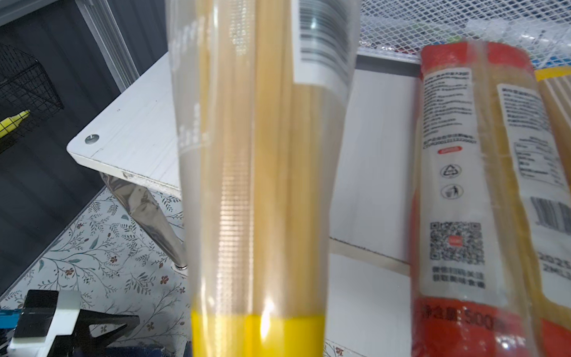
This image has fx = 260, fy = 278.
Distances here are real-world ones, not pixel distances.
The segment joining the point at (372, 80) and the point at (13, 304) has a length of 29 inches.
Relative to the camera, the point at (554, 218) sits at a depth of 6 inches.
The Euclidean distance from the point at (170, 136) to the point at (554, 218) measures 10 inches.
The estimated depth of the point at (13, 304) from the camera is 18 inches.
